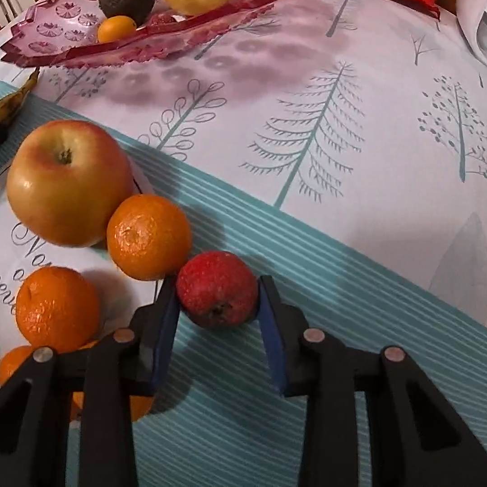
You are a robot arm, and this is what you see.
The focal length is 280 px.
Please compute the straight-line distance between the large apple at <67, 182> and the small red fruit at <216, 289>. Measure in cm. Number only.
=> 7.5
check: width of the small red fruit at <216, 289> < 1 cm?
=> No.
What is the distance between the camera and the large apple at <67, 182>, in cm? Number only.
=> 10.2
